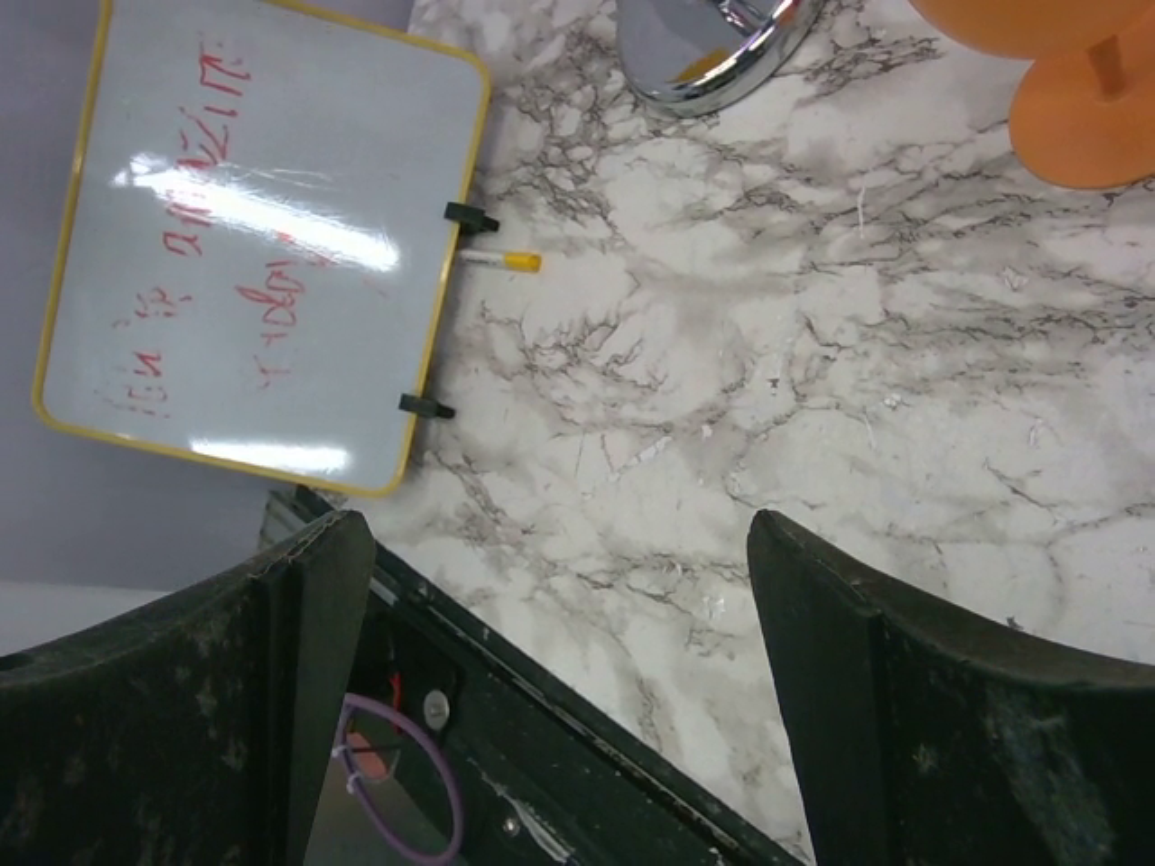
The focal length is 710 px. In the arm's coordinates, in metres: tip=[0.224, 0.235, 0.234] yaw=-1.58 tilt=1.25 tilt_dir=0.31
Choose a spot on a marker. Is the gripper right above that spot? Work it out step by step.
Marker: pixel (527, 262)
Going straight down, the gripper lands at: (928, 572)
Error right in the image ≈ -0.239 m
Error up in the image ≈ 0.233 m
Image right, in the arm's axes = (cos(yaw), sin(yaw)) = (cos(-1.58), sin(-1.58)) = (-0.009, -1.000)
Image up, in the arm's axes = (-sin(yaw), cos(yaw)) = (1.000, -0.009)
Move = error right * image right + error up * image up = -0.239 * (-0.009, -1.000) + 0.233 * (1.000, -0.009) = (0.235, 0.237) m
Goal = tip + move = (0.224, 0.235) + (0.235, 0.237) = (0.459, 0.472) m
Length of the move = sqrt(0.235^2 + 0.237^2) = 0.334 m
Lined up (within 0.02 m)? 0.334 >= 0.02, so no
